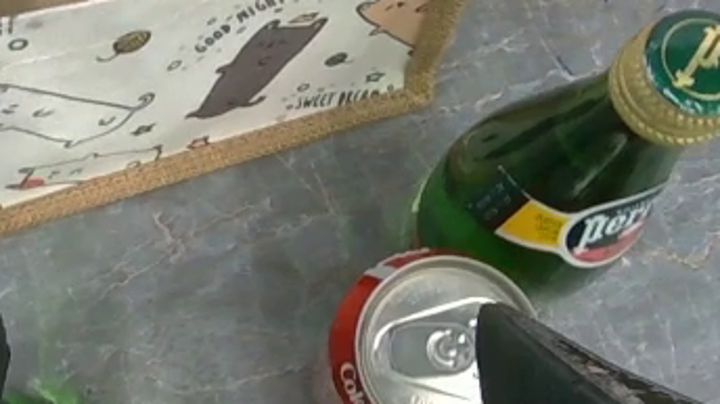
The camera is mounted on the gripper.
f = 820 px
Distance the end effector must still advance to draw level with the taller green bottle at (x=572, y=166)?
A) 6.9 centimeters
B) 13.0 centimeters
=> A
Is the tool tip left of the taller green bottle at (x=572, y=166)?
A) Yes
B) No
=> A
